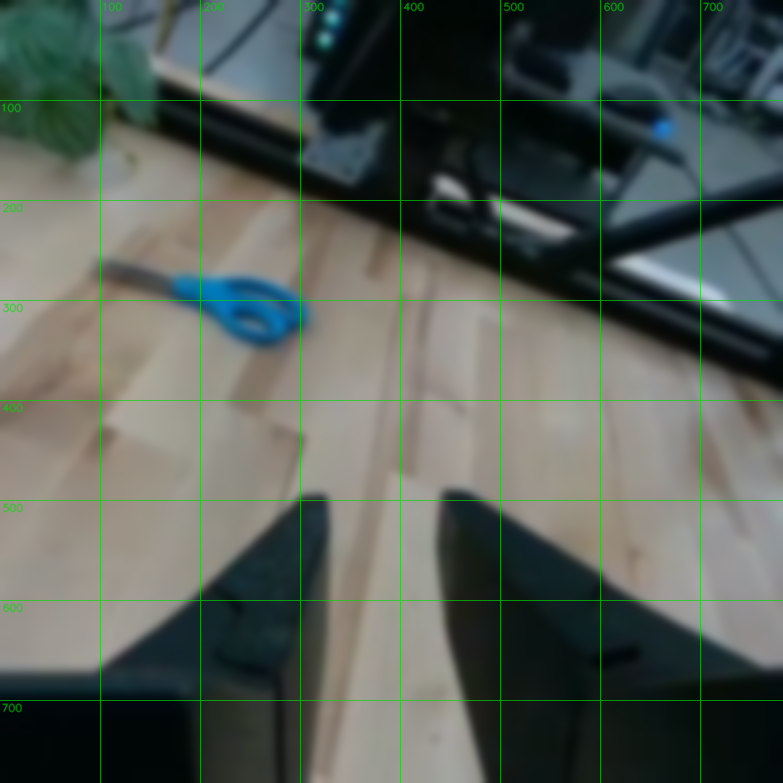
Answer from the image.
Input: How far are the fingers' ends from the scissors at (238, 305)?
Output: roughly 30.6 centimeters
